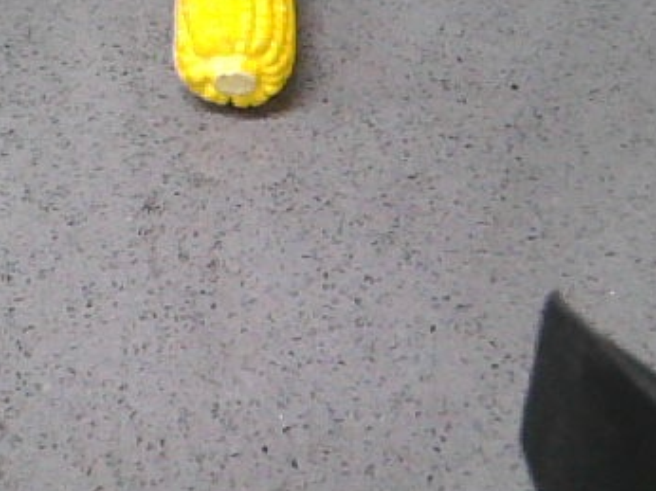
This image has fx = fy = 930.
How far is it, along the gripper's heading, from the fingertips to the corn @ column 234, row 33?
266 millimeters
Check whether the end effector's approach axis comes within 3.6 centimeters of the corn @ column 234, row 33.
yep
